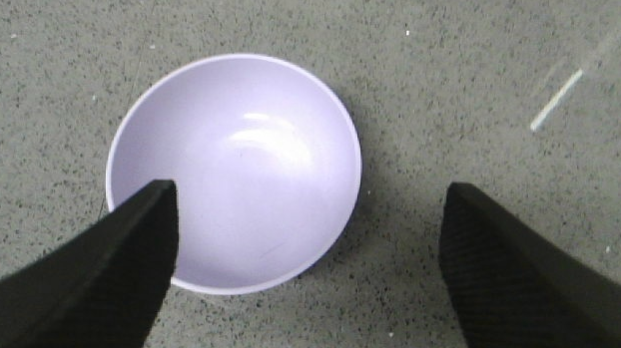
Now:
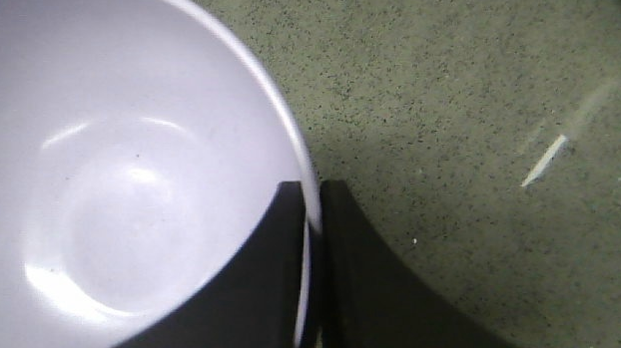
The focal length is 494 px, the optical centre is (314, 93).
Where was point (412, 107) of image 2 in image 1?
[436, 12]
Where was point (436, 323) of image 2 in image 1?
on the gripper
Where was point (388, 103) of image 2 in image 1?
[411, 7]
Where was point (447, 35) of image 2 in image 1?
out of view
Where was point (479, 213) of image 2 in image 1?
[499, 116]
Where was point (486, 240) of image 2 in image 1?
[505, 141]
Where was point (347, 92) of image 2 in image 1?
out of view
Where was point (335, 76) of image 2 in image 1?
out of view
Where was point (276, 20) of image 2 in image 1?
out of view
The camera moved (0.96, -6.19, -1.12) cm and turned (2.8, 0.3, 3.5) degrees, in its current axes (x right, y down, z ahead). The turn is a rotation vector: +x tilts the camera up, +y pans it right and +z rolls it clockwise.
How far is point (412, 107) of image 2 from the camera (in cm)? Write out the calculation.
In image 1: (436, 12)
Lens distortion: small
With the camera's turn undone = (436, 12) rotated by (-2.8, -0.3, -3.5) degrees = (428, 30)
Disparity in y = 30 − 107 = -77 px
Pixels from centre = 30 − 93 = -63 px
Depth = (focal length × move down − pixels from centre × move ahead) ÷ disparity = (494 × (-6.19) − (-63) × (-1.12)) ÷ (-77) = (-3057.86 − 70.56) ÷ (-77) = -3128.42 ÷ (-77) = 40.6 cm
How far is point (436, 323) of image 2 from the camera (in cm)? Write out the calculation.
In image 1: it moves with the camera, so can't triangulate
Depth by eye ≈ 6.4 cm
